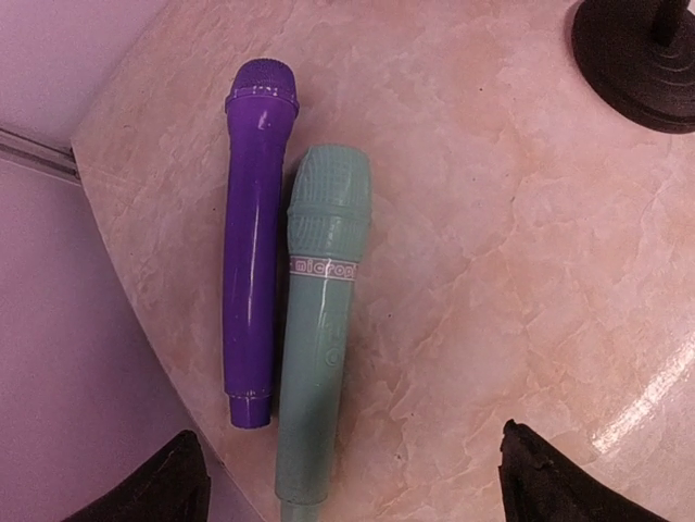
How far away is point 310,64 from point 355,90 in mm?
49

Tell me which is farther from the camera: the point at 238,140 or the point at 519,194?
the point at 238,140

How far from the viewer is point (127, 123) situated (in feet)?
1.115

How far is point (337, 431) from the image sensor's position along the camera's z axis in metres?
0.213

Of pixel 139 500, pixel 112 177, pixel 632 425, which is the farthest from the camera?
pixel 112 177

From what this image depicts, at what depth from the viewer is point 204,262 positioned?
268 millimetres

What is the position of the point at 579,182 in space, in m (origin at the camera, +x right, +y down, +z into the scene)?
(0.127, -0.043, 0.182)

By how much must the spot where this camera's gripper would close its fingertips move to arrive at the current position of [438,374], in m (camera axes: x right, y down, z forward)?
(0.047, 0.010, 0.103)

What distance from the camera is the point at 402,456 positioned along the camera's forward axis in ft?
0.647

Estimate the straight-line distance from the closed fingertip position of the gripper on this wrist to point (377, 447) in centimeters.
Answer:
12.3

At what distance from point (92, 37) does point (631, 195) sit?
536 millimetres

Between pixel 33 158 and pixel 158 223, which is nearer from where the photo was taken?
pixel 158 223

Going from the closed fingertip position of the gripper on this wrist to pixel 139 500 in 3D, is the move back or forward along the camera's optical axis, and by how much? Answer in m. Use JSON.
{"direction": "back", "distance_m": 0.035}

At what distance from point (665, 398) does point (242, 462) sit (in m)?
0.266

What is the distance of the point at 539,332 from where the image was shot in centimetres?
18.1

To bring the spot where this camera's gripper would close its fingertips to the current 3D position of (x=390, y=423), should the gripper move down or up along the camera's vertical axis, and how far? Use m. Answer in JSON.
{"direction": "down", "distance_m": 0.040}

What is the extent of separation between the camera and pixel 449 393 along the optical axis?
0.194m

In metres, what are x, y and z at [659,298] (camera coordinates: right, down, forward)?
(0.165, 0.020, 0.157)

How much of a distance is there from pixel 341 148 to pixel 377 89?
7.2 centimetres

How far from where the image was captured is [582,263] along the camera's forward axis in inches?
6.95

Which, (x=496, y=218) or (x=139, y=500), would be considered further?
(x=496, y=218)

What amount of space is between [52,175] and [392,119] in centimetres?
44.4

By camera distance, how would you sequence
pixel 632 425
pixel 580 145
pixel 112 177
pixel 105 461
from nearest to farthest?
pixel 632 425 → pixel 580 145 → pixel 105 461 → pixel 112 177

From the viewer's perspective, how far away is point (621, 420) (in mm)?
155

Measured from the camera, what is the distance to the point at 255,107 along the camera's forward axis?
0.216m

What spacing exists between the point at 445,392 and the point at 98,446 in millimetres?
239

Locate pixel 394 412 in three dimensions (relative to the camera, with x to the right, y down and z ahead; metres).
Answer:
(0.026, 0.085, 0.203)
